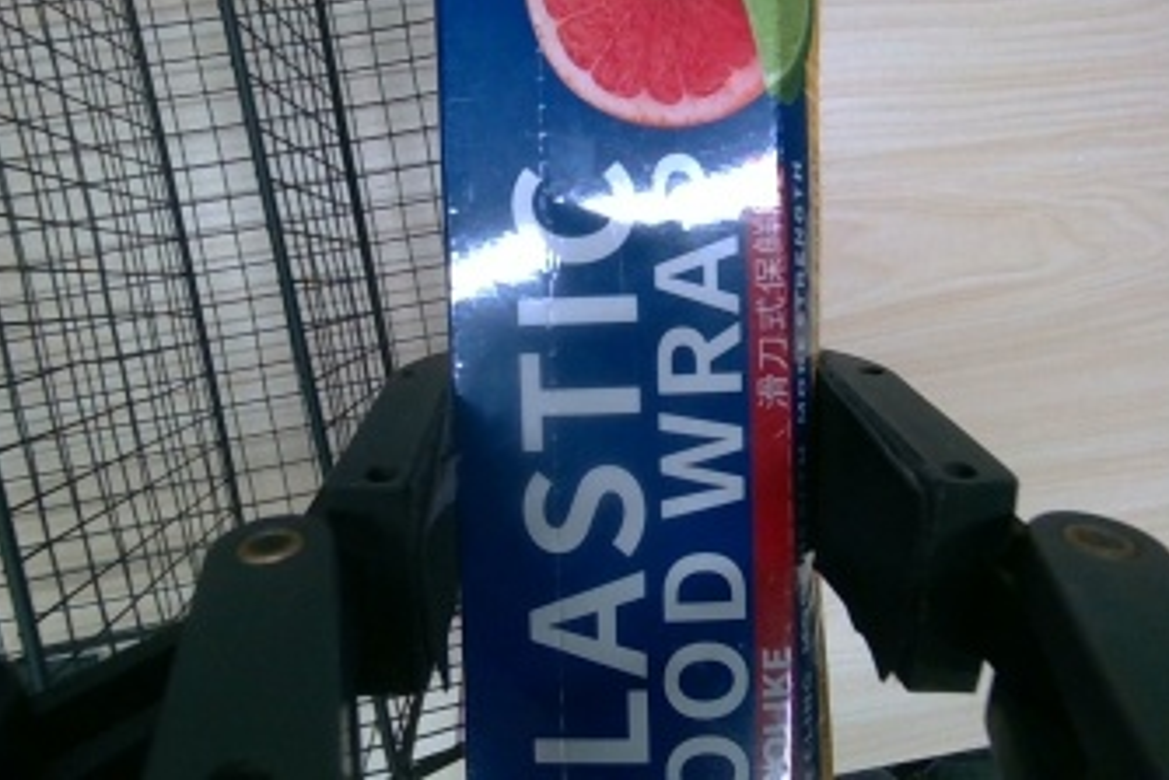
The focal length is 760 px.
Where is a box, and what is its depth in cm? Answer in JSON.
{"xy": [624, 376], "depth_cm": 8.3}
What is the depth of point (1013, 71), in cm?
33.7
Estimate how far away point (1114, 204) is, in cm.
34.9
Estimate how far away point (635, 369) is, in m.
0.08
